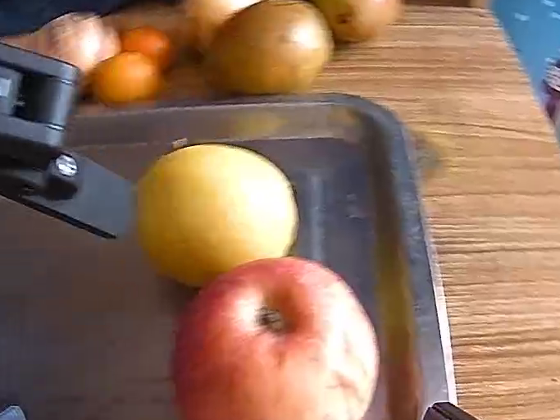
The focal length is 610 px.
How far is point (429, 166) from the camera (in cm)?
27.7
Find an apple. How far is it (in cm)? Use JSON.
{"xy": [274, 364], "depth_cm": 16.2}
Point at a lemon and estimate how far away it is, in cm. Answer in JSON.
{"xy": [216, 211], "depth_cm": 21.5}
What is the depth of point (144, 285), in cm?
25.4
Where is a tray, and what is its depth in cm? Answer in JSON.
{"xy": [413, 220], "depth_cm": 23.9}
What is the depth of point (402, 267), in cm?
22.9
